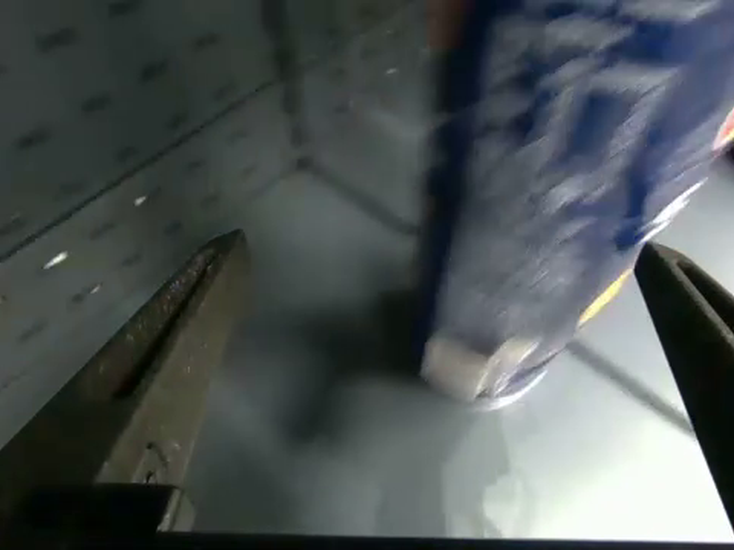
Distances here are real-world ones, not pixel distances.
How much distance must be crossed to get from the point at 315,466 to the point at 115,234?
0.398ft

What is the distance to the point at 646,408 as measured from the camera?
0.203 meters

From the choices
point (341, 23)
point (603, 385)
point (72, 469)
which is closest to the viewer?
point (72, 469)

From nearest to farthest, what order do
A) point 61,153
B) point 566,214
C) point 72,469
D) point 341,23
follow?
point 72,469 → point 566,214 → point 61,153 → point 341,23

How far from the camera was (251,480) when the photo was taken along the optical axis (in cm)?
19.3

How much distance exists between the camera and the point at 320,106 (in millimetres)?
274

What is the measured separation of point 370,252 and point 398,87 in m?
0.120

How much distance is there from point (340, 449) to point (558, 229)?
0.425 feet

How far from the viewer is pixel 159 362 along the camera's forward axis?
8.4 centimetres

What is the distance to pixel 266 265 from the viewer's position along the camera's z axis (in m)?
0.242

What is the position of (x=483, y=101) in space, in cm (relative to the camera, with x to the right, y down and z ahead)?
(2.2, -3.2, 9.3)

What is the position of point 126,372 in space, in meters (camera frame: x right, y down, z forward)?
(-0.038, 0.016, 0.083)

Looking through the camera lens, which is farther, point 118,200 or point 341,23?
point 341,23

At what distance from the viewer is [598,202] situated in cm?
10.2

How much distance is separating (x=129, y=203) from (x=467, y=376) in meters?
0.147

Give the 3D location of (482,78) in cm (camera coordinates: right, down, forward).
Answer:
(2.1, -3.5, 9.0)

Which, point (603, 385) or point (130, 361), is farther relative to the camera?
point (603, 385)

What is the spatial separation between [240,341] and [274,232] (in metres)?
0.059

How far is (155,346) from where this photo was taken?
0.090 metres

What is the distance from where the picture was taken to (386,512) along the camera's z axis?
186mm

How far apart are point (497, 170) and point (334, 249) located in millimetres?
153

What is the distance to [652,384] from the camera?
0.208 meters

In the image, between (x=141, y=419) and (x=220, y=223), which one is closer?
(x=141, y=419)
